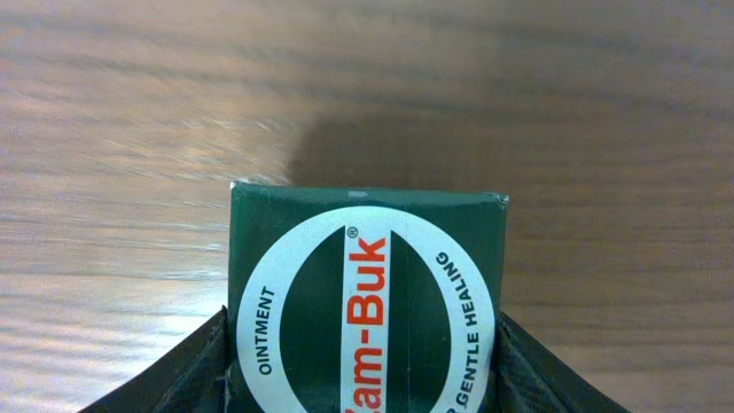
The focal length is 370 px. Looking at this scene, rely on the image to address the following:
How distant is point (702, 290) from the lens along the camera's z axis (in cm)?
11.9

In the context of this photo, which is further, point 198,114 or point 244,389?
point 198,114

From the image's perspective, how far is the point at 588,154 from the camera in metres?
0.12

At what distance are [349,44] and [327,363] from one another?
9.5cm

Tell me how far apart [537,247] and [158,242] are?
12.4 centimetres

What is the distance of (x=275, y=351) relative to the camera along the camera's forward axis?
78 millimetres

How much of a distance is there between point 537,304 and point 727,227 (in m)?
0.07

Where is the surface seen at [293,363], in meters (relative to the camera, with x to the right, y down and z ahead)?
(-0.015, 0.033, 0.077)

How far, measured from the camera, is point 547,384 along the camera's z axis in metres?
0.06

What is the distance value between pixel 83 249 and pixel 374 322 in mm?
106

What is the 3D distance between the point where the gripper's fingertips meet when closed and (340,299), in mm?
23

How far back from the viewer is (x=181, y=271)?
12.2cm

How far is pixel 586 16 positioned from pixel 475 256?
95 mm

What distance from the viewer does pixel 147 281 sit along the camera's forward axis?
0.401ft

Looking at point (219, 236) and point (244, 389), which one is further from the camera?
point (219, 236)

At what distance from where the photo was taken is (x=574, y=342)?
0.392 ft

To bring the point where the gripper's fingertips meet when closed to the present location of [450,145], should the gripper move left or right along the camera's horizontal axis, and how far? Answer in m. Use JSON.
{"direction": "right", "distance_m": 0.028}

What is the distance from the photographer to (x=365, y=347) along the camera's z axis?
0.08m

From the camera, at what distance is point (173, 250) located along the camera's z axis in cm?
12.2

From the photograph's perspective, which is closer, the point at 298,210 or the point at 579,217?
the point at 298,210

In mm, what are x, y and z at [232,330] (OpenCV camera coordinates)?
(-28, 27, 79)

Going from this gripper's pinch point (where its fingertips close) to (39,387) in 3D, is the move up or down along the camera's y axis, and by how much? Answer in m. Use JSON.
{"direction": "down", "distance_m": 0.026}

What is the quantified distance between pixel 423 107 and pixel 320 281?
6.9 centimetres

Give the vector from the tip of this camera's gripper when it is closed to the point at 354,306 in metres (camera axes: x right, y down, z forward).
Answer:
(-0.002, -0.014, -0.017)

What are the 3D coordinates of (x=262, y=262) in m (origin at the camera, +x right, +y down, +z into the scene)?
(-0.021, 0.012, 0.079)
